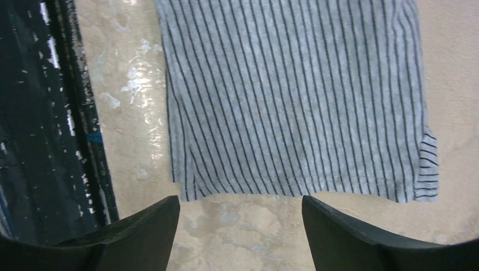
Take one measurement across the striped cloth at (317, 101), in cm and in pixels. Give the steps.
True size ~ 19.3 cm
Opposite edges: (167, 101), (424, 101)
Apparent size = 424 - 167 = 257 px
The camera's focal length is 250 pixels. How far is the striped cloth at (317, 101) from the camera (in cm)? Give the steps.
Distance from the camera = focal length * true size / apparent size = 250 * 19.3 / 257 = 18.8 cm
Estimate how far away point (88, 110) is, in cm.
17.0
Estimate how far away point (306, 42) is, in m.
0.167
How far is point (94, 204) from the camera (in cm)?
19.0
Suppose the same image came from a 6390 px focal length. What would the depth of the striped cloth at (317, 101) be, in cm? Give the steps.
Distance from the camera = focal length * true size / apparent size = 6390 * 19.3 / 257 = 479.9 cm
